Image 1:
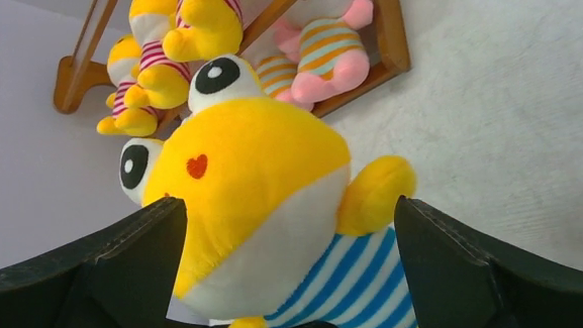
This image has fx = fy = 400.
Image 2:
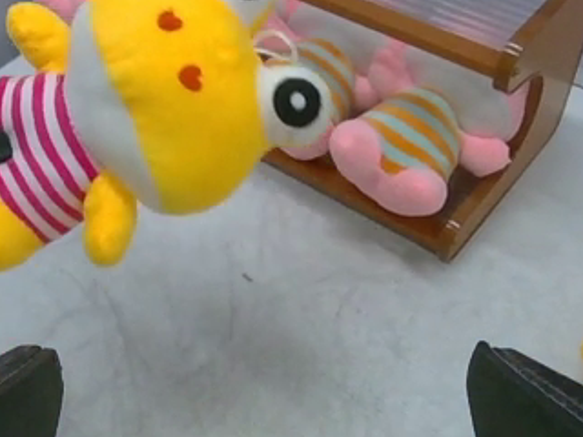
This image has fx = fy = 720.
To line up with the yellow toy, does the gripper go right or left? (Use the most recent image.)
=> left
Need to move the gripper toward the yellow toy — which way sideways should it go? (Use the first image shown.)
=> left
